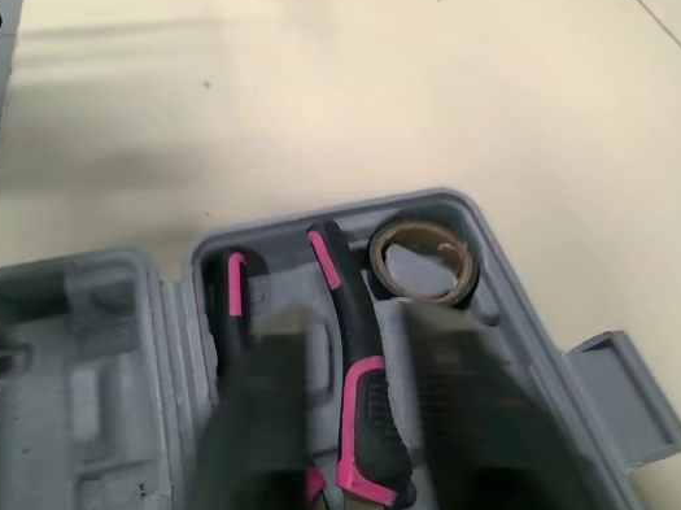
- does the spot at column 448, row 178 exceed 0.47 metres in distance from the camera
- nope
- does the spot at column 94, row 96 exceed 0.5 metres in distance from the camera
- nope
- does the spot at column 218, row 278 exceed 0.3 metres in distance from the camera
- nope
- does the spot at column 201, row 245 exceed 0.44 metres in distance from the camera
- nope
